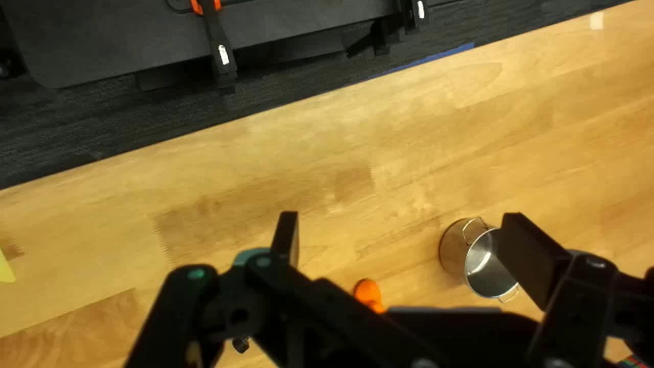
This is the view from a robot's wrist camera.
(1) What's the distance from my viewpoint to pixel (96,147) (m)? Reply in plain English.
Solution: The camera is separated from pixel (96,147) by 1.085 metres.
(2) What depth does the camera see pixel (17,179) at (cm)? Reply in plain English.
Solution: The camera sees pixel (17,179) at a depth of 105.1 centimetres.
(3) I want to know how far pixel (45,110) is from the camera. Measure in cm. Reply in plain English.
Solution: Along the camera's viewing axis, pixel (45,110) is 104.1 centimetres out.
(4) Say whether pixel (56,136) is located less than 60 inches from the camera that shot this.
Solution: yes
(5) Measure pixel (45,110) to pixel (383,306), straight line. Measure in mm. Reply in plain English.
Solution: The vector from pixel (45,110) to pixel (383,306) has a length of 1074 millimetres.
